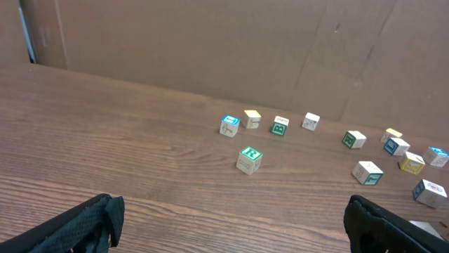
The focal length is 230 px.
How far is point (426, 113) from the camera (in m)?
0.599
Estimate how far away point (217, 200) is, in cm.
31.6
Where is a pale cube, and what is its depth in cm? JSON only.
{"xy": [429, 192], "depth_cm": 37.2}
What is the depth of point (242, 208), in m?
0.312
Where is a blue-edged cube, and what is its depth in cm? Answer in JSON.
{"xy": [396, 147], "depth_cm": 49.6}
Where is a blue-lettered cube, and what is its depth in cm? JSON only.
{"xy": [229, 121], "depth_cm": 45.0}
